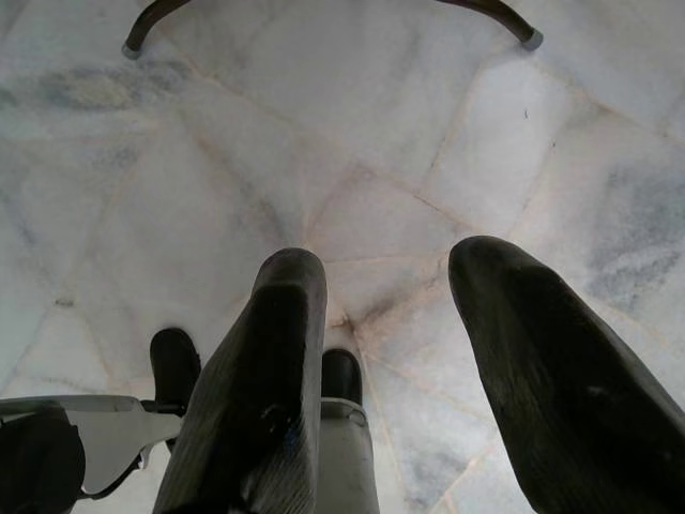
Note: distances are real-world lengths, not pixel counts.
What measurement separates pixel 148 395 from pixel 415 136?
22.57 inches

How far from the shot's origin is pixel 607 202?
2.074 ft

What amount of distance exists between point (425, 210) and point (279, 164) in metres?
0.235

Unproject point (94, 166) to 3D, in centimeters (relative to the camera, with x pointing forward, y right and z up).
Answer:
(70.0, -40.4, 14.0)

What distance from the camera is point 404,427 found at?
2.094ft

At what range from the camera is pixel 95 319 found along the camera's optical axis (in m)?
0.684

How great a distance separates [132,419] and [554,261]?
0.580 m

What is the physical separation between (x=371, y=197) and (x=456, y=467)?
416mm

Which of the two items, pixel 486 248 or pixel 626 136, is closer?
pixel 486 248

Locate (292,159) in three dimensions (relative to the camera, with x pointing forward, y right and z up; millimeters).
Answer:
(671, -78, 145)

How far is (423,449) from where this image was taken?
63.4 centimetres

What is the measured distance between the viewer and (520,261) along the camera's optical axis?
0.082 m

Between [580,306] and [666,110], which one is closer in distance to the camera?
[580,306]

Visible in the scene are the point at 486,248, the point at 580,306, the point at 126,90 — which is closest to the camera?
the point at 580,306

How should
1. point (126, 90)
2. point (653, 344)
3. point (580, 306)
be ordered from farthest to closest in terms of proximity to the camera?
1. point (126, 90)
2. point (653, 344)
3. point (580, 306)

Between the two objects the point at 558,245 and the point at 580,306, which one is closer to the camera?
the point at 580,306

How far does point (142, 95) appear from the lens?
27.51 inches

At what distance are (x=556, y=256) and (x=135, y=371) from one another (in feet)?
2.176

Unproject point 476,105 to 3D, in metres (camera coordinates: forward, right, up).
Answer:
(0.651, 0.201, 0.222)

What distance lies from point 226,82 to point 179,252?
10.96 inches

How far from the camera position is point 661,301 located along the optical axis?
0.620 m

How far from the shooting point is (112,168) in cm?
69.7

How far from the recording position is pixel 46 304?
0.694 metres
